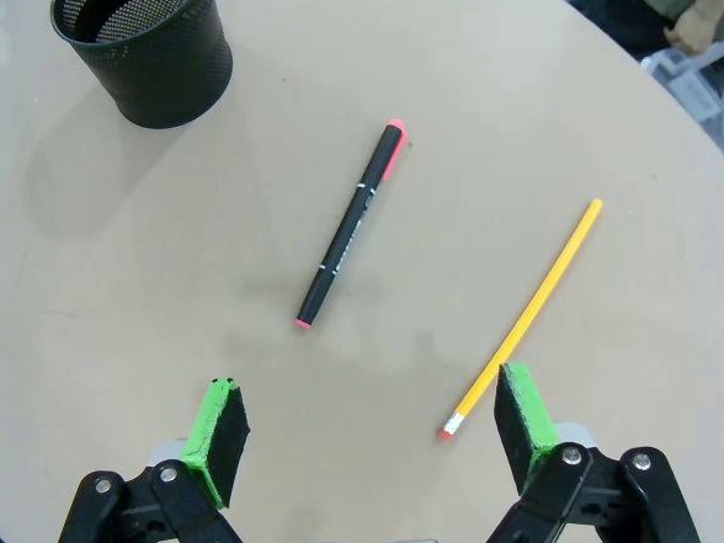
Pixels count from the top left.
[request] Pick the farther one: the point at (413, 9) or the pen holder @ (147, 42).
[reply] the point at (413, 9)
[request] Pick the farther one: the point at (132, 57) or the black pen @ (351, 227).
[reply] the black pen @ (351, 227)
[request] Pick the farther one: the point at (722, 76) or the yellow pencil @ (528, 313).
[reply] the point at (722, 76)
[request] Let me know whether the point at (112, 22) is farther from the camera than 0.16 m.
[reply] yes
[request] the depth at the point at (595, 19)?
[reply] 66.3 cm
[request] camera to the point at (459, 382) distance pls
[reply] 25.2 cm
